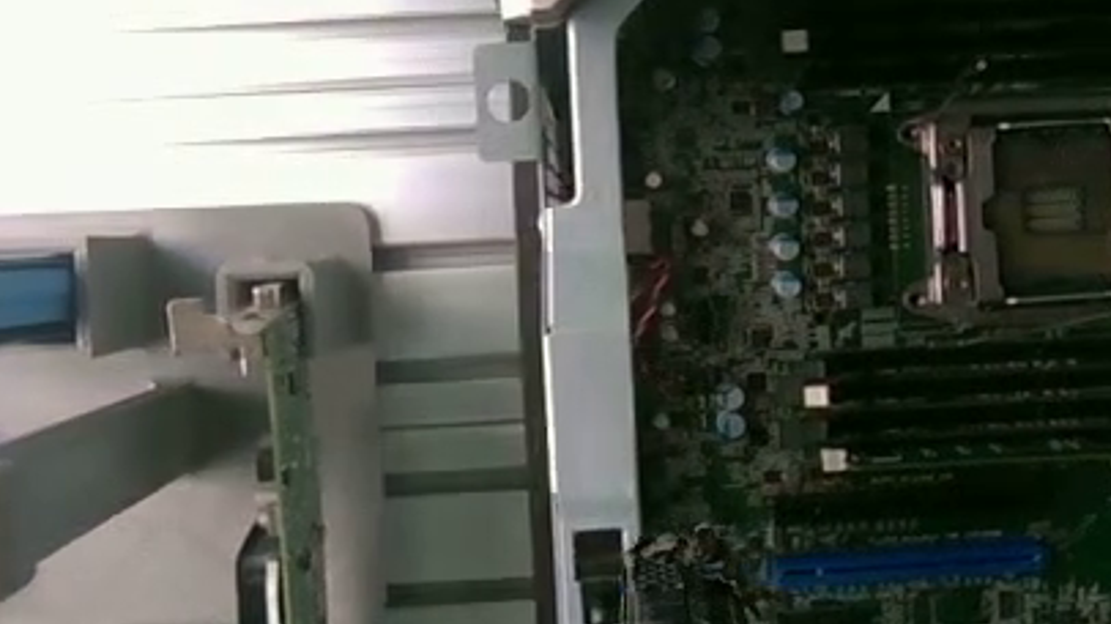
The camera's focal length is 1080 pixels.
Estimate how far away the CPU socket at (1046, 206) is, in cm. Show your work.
True size ≈ 7.2 cm
Endpoints: (1043, 99), (1051, 316)
Size in the image = √((1051 - 1043)² + (316 - 99)²) = 217 px
Depth = focal length × true size / size in the image = 1080 × 7.2 / 217 = 35.8 cm
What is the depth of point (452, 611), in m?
0.380
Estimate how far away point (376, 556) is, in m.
0.375
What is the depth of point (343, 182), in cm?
37.2
